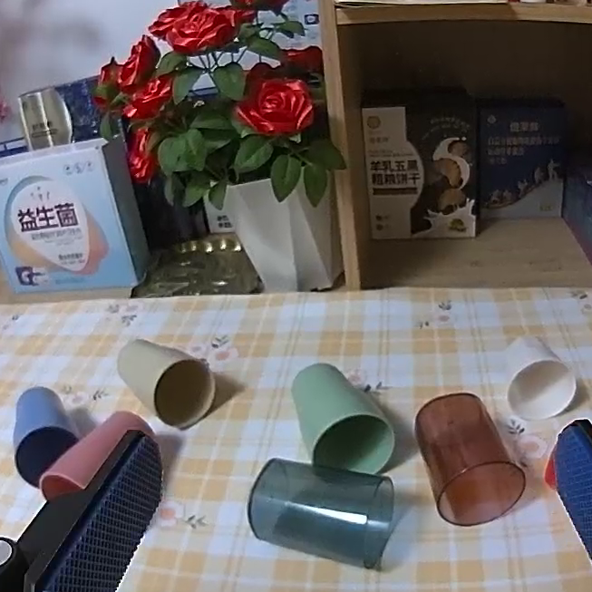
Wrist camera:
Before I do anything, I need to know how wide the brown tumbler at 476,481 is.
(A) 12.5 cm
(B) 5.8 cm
B

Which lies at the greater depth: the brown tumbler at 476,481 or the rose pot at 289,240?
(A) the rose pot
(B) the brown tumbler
A

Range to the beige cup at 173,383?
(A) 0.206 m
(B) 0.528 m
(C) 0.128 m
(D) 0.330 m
B

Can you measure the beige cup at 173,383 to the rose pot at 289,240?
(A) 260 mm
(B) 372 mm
A

